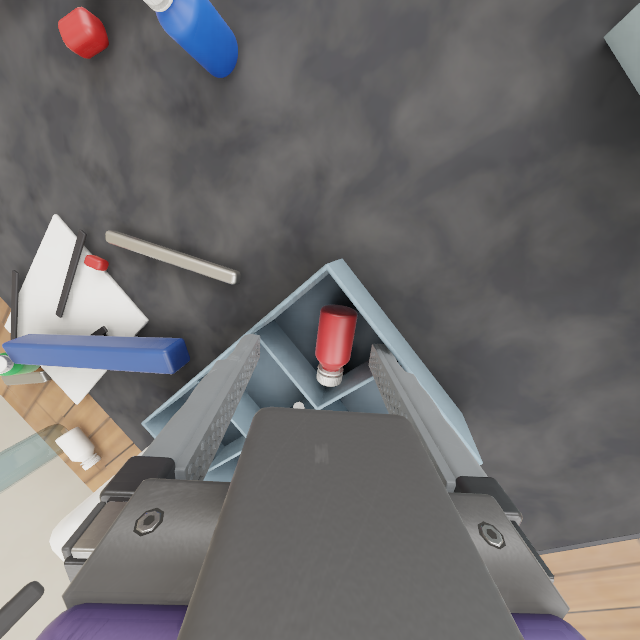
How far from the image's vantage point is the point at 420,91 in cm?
14.8

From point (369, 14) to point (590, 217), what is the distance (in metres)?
0.176

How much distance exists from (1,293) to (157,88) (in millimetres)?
342

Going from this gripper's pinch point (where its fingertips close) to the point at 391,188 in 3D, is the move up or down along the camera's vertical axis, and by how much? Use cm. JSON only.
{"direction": "up", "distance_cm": 11.0}

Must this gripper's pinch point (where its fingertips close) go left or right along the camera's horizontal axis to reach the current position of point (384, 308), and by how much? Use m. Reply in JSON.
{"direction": "right", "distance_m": 0.053}

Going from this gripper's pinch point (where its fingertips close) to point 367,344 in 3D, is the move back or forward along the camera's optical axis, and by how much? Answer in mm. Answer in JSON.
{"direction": "forward", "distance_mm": 33}

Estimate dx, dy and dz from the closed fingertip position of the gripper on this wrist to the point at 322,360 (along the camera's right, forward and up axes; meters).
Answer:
(0.005, 0.018, -0.010)

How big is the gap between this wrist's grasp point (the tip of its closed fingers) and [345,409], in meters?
0.084

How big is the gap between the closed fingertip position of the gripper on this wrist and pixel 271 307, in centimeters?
7.2

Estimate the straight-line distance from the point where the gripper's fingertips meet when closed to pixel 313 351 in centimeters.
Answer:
4.9

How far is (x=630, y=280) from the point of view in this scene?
148mm

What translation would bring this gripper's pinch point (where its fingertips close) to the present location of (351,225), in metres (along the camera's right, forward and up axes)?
(0.026, 0.013, 0.090)

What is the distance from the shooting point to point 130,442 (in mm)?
355

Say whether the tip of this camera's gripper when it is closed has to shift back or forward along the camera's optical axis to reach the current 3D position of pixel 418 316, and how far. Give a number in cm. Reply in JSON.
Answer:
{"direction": "forward", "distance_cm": 2.0}

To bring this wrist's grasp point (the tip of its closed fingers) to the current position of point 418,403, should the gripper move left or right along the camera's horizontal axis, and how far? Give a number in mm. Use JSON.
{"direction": "right", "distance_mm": 45}

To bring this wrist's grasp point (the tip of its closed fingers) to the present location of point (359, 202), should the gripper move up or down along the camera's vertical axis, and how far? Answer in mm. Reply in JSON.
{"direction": "up", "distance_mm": 104}

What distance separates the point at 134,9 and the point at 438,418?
12.88 inches

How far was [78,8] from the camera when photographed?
170 millimetres

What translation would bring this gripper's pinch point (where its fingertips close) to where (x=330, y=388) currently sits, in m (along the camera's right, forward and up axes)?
(0.012, 0.040, -0.037)

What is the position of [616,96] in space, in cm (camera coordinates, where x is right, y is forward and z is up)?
(15.5, 12.8, 11.7)
